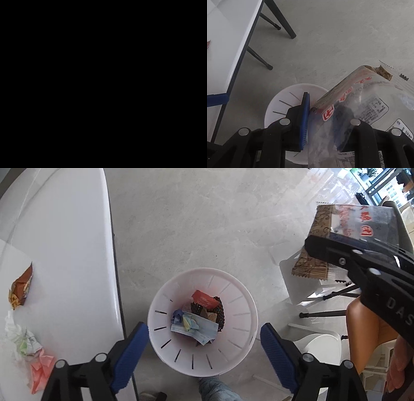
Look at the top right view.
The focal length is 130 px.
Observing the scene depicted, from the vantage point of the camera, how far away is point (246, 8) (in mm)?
257

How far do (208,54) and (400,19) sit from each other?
1.340 meters

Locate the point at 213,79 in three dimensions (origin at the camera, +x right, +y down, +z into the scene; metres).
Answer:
(-0.191, -0.002, 0.216)

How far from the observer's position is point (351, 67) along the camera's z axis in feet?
2.949

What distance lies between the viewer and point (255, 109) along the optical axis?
3.218 ft

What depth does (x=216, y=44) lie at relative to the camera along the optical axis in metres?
0.245

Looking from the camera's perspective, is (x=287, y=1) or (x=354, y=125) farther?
(x=287, y=1)

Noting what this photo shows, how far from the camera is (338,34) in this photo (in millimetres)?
993

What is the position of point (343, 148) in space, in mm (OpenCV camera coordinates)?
(20, 41, 75)

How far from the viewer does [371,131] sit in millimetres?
74

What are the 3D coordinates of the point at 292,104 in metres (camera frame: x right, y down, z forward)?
(-0.065, 0.077, 0.487)

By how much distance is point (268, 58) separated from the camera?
1078mm

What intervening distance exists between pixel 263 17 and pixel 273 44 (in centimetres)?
26.3

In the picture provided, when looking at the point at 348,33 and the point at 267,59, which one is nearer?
the point at 348,33

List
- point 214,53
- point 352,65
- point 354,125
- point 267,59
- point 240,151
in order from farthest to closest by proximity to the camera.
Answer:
point 267,59 > point 352,65 > point 214,53 > point 354,125 > point 240,151

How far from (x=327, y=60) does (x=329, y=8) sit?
1.779ft

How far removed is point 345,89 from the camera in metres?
0.112

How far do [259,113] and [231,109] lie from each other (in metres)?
0.318

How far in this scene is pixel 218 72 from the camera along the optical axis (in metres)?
0.217

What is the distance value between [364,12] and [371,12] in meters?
0.074

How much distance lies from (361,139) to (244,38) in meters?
0.248

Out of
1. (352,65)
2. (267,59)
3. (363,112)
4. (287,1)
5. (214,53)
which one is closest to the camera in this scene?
(363,112)
